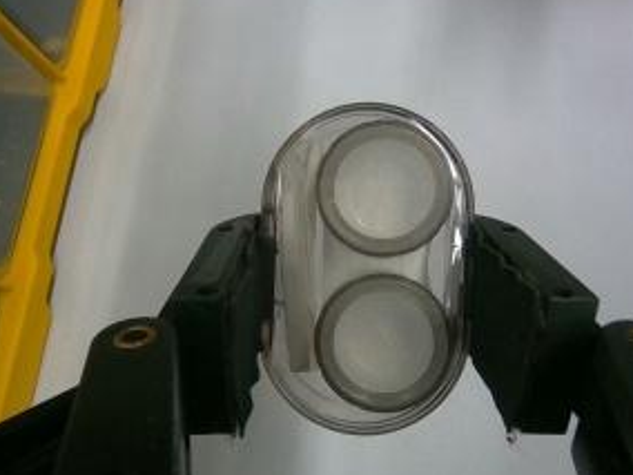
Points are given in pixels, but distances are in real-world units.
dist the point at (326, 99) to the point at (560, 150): 136 millimeters
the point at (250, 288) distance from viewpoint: 82 millimeters
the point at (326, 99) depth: 289 millimeters
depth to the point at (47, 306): 263 millimeters
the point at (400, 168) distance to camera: 86 millimeters
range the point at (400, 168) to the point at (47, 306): 244 millimeters
